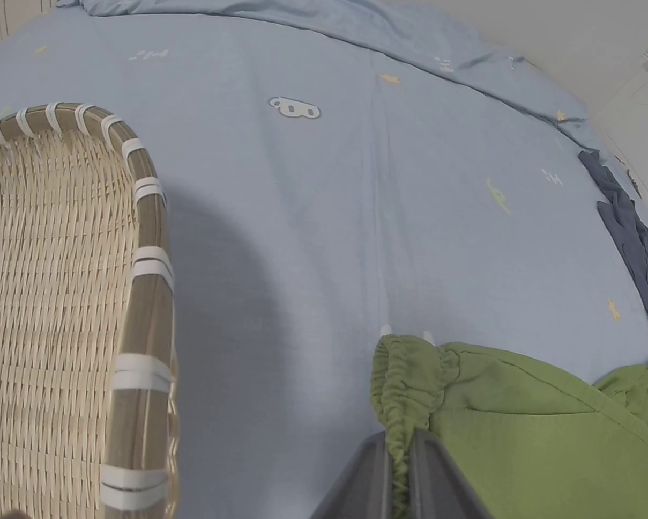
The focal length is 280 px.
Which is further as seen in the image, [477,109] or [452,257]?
[477,109]

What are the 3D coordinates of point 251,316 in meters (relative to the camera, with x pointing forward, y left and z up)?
(0.155, 0.041, -0.031)

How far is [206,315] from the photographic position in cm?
15.1

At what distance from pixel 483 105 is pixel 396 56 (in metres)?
0.180

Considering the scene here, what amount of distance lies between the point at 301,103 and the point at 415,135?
0.422ft

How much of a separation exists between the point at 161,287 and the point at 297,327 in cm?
9.2

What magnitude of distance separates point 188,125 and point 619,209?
735 millimetres

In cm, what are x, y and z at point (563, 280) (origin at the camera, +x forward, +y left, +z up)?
(23.0, -25.8, -1.6)

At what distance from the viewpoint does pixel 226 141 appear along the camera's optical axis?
0.225 m

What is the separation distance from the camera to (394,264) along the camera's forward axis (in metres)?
0.192

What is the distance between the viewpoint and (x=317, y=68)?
33.2cm

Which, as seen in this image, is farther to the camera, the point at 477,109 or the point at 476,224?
the point at 477,109

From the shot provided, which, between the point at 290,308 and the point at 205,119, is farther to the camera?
the point at 205,119

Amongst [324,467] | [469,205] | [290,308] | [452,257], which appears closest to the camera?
[324,467]

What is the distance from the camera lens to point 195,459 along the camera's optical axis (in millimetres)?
113

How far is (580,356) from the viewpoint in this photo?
0.593 ft

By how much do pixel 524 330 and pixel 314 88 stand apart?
331mm

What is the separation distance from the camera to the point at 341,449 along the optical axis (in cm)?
12.5

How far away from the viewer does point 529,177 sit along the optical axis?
326mm

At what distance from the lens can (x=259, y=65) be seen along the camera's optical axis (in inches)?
12.12

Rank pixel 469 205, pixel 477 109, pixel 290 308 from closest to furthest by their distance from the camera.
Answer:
pixel 290 308 → pixel 469 205 → pixel 477 109

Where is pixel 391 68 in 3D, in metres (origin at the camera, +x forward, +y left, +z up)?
(0.396, -0.091, 0.309)

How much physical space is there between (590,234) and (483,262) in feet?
0.938
